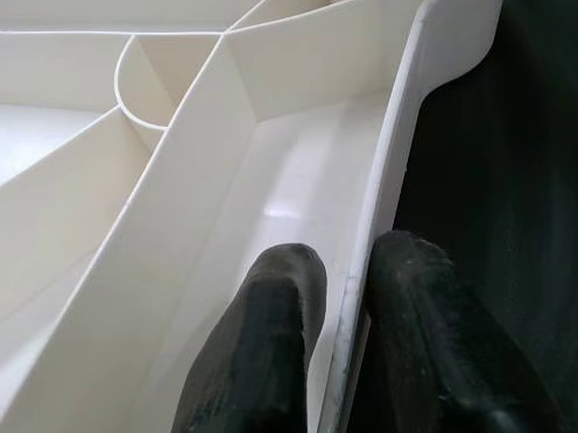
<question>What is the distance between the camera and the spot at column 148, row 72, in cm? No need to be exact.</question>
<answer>18 cm</answer>
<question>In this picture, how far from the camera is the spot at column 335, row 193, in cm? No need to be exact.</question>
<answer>16 cm</answer>
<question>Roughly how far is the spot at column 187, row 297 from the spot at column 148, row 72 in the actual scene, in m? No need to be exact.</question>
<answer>0.09 m</answer>
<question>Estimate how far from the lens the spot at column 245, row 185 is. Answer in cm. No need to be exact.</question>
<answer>17 cm</answer>
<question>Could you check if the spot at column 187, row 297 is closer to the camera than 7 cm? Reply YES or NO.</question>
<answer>NO</answer>
